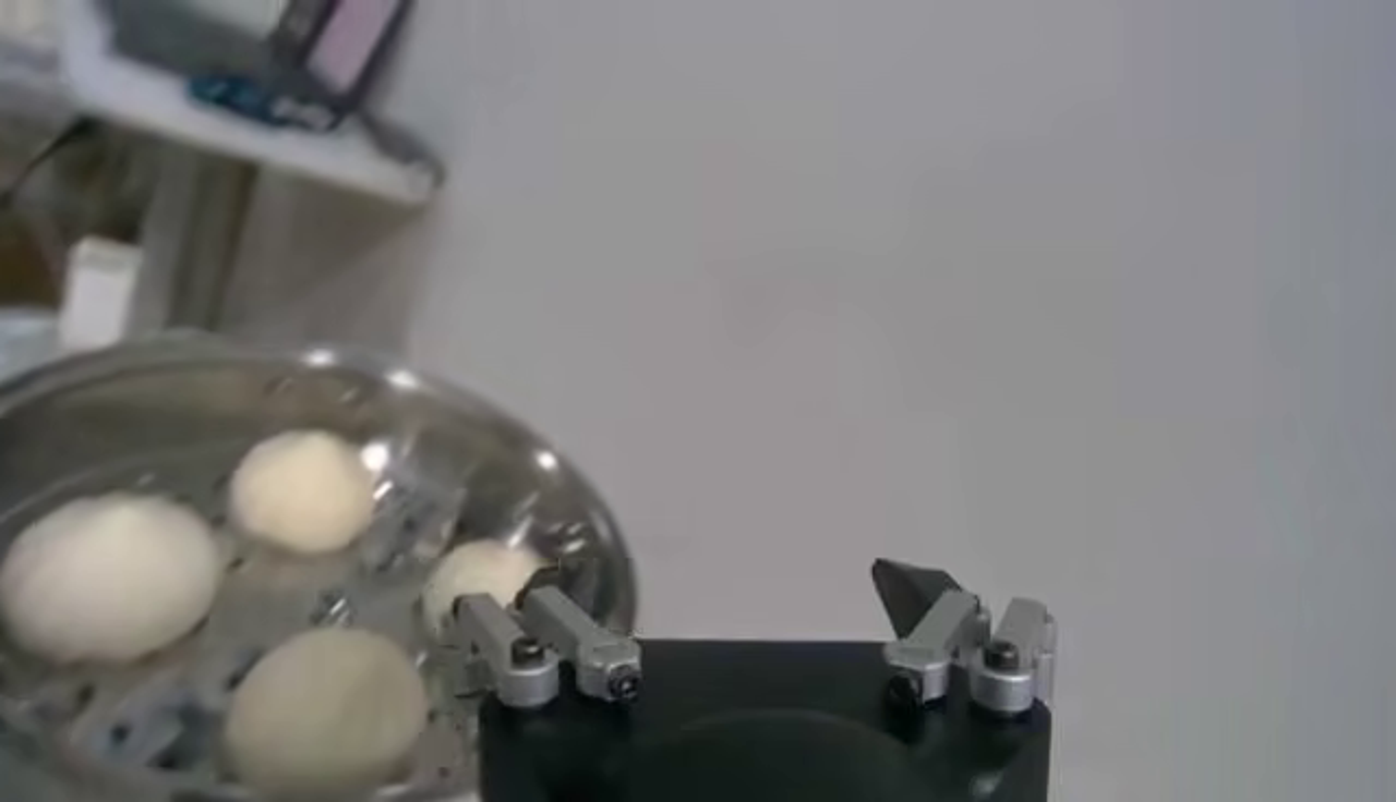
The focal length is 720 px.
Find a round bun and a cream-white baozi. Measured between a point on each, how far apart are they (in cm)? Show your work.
Round bun: at (114, 567), depth ≈ 29.7 cm
Cream-white baozi: at (328, 713), depth ≈ 28.7 cm
Offset in the image plane ≈ 11.1 cm
Depth offset = 29.7 - 28.7 = 1.0 cm
Straight-line distance = sqrt(offset in the image plane^2 + depth offset^2) = sqrt(11.1^2 + 1.0^2) = 11.1 cm
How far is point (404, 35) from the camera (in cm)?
99.6
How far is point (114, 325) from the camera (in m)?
0.606
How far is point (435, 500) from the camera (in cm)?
48.3
